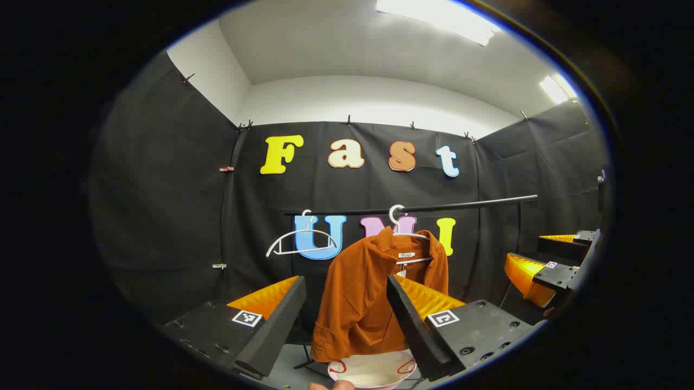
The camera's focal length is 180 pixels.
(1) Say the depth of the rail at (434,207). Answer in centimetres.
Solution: 44.2
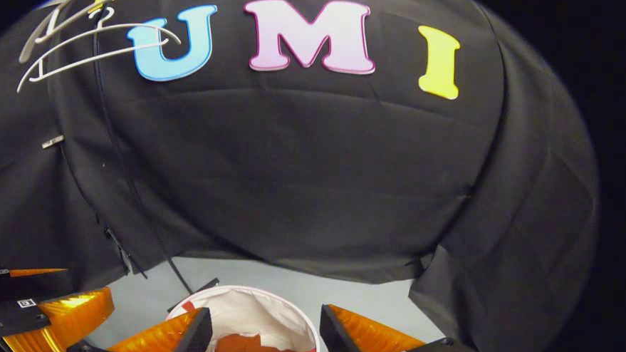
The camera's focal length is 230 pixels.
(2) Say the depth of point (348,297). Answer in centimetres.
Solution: 92.7
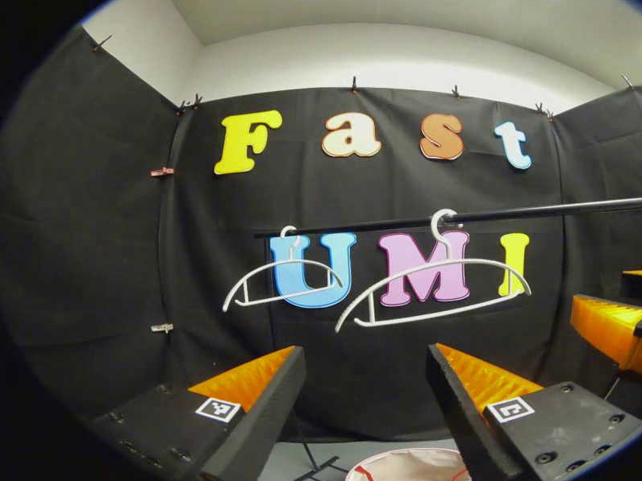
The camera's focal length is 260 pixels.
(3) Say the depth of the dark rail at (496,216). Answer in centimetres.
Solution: 32.9
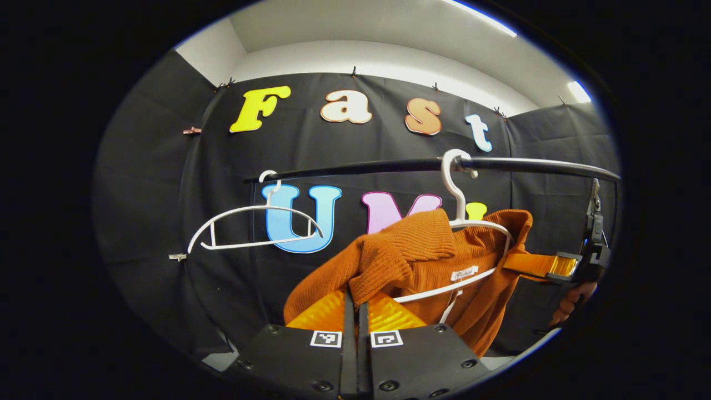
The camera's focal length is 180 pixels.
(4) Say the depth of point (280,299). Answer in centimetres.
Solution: 67.5
